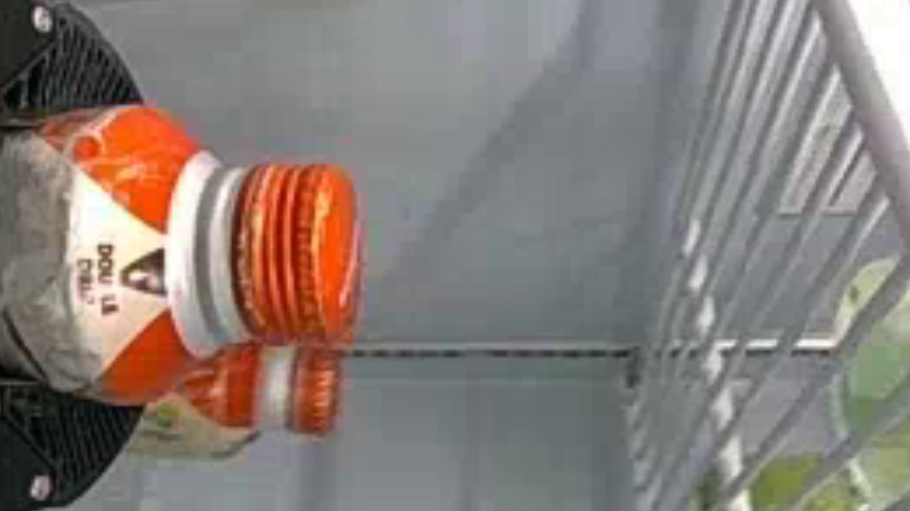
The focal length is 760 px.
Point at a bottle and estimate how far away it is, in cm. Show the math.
Location: (54, 253)
Edge pixels: (52, 120), (52, 386)
Size in the image = 386 - 120 = 266 px
Real size ≈ 5.0 cm
Depth = focal length × real size / size in the image = 760 × 5.0 / 266 = 14.3 cm
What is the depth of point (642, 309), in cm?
40.3
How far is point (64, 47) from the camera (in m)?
0.15
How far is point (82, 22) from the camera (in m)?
0.16
